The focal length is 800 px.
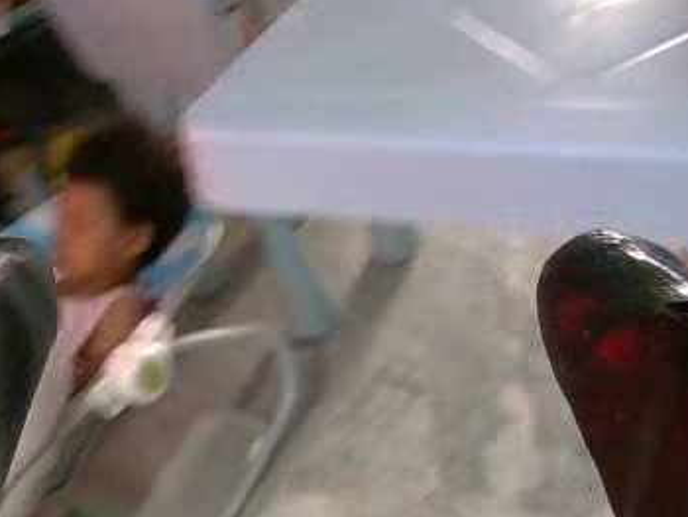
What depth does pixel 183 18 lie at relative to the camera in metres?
0.914

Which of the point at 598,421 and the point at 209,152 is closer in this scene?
the point at 598,421

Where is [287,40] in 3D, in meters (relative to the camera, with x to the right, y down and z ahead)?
(-0.031, -0.115, 0.419)

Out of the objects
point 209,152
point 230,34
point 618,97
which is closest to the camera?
point 618,97

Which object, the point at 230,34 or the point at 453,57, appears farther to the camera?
the point at 230,34

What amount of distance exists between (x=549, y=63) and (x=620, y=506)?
0.275 meters

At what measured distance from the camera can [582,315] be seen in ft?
0.312

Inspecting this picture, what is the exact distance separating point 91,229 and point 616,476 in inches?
37.64

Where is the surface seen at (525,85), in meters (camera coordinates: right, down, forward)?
(0.071, -0.069, 0.328)

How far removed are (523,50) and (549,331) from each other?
0.271m

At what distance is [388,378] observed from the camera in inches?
47.32

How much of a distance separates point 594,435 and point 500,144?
0.223 meters

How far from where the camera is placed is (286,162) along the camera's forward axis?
354mm

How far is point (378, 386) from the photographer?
1.193m

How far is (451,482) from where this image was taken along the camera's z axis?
3.417ft

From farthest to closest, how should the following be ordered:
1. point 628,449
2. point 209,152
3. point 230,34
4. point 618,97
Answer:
point 230,34 → point 209,152 → point 618,97 → point 628,449

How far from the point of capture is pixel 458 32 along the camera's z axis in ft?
1.252

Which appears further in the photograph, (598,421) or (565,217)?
(565,217)

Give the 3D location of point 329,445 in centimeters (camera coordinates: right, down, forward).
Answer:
(-2.4, 26.0, 112.3)

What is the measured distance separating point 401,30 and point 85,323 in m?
0.670

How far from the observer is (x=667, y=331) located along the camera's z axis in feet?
0.260

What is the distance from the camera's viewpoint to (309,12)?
44.4cm

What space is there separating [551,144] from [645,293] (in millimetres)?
224
